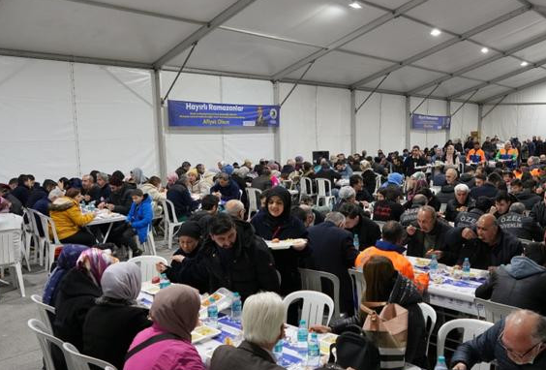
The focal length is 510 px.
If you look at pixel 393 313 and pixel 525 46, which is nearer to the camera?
pixel 393 313

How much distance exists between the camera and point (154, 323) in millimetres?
2796

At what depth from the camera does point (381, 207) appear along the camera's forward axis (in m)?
7.05

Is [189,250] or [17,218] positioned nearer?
[189,250]

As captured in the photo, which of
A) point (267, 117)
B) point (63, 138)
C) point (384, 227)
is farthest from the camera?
point (267, 117)

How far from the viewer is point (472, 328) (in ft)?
10.6

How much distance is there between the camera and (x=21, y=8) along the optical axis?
32.5ft

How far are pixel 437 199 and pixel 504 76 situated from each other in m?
18.0

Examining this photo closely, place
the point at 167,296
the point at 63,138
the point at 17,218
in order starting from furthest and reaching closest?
the point at 63,138 → the point at 17,218 → the point at 167,296

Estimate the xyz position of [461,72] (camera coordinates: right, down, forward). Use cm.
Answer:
(780, -463, 2060)

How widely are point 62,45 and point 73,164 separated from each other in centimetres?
255

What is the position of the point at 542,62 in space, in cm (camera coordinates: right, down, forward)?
(1219, -555, 2211)

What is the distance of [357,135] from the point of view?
20106 millimetres

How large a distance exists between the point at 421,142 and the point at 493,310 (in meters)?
21.5

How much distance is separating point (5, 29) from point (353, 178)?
7021 millimetres

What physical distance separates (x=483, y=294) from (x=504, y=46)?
1708 centimetres

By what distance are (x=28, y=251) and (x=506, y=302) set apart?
790 cm

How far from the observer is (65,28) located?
36.0ft

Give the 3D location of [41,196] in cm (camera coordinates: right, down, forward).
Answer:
(-382, 23, 921)

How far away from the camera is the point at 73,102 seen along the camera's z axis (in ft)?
40.5

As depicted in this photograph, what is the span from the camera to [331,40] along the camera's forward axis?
14.2m

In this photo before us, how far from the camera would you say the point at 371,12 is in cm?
1267

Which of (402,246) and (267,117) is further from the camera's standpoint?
(267,117)
